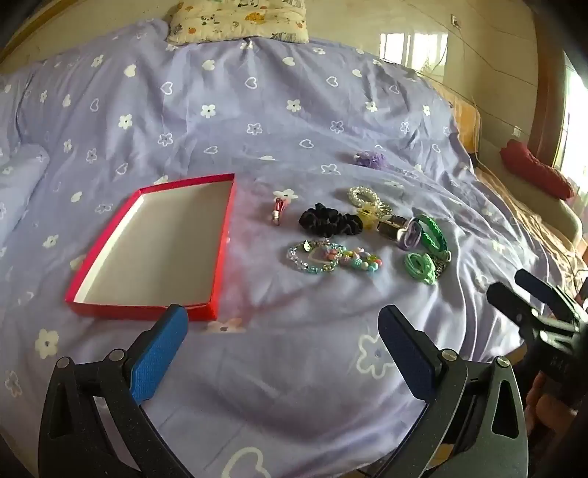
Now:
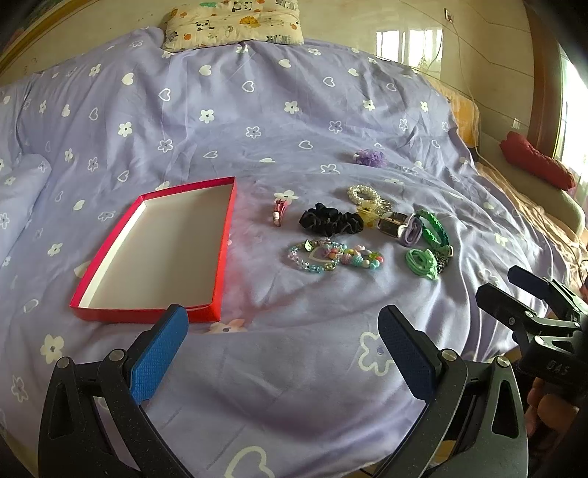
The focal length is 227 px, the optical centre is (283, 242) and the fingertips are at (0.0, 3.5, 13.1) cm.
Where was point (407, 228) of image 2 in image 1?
[406, 232]
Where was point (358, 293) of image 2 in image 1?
[356, 295]
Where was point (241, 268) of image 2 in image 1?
[239, 267]
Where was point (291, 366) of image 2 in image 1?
[291, 368]
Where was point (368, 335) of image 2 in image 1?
[367, 338]
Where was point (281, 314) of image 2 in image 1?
[279, 314]
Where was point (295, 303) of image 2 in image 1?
[294, 303]
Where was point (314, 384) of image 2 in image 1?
[313, 386]
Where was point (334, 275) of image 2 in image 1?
[333, 277]
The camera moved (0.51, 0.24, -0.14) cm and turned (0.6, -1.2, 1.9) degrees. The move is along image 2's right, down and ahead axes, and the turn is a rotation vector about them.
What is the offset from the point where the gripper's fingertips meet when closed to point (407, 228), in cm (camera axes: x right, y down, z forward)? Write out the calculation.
Match in image 1: (406, 232)
Lens distortion: too large to triangulate
Estimated depth ≈ 28.1 cm
Right of the camera ≈ 17.2 cm
Down from the camera ≈ -1.9 cm
From the fingertips = (right, down, depth) − fingertips = (17.2, -1.9, 28.1) − (0.0, 3.5, 13.1) = (17.2, -5.4, 15.0) cm
Between the fingers? no
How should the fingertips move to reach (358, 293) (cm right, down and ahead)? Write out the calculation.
Match in image 1: (356, 295)
Lens distortion: small
Without the rotation = (356, 295) rotated by (-0.6, 1.2, -1.9) degrees = (363, 295)
Shift in x = 363 − 358 = 5 px, too small to triangulate
Estimated depth ≈ 21.6 cm
Right of the camera ≈ 7.5 cm
Down from the camera ≈ 5.1 cm
From the fingertips = (right, down, depth) − fingertips = (7.5, 5.1, 21.6) − (0.0, 3.5, 13.1) = (7.5, 1.6, 8.5) cm
Between the fingers? no
